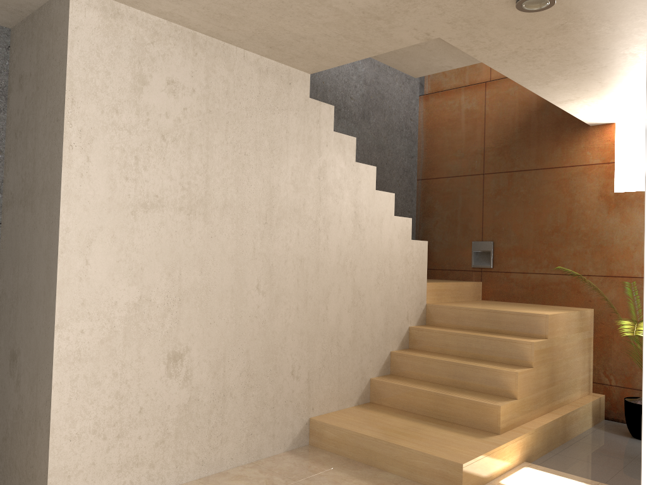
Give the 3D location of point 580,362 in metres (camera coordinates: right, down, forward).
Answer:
(2.12, 0.98, 4.61)

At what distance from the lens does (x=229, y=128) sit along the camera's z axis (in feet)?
10.8

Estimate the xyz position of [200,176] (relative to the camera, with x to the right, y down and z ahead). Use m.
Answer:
(-0.69, -0.37, 3.14)

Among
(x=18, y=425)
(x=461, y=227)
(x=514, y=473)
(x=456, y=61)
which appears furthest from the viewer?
(x=461, y=227)

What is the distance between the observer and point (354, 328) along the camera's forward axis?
13.5 ft

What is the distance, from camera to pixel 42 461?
8.51 ft

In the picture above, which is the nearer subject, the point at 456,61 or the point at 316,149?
the point at 316,149

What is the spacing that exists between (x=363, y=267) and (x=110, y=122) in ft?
6.96

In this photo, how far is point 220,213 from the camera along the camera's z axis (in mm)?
3244

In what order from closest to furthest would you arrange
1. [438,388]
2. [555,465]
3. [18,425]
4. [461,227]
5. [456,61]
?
[18,425]
[555,465]
[438,388]
[456,61]
[461,227]

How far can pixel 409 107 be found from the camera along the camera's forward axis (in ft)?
19.8

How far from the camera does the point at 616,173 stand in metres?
4.81

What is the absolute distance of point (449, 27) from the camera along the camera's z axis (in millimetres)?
2966

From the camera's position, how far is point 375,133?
5.61 m

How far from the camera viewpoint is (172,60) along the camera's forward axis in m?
3.01

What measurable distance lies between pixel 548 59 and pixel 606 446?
2.74 metres

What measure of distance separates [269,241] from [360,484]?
1515 mm

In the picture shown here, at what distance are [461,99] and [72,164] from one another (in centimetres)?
426

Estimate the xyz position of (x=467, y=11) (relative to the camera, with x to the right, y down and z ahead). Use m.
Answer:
(0.71, -1.14, 2.77)

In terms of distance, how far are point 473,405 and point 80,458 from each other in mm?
2367

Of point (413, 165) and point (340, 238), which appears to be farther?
point (413, 165)

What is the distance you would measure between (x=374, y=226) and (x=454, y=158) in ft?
6.46

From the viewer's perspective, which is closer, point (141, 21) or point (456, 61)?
point (141, 21)
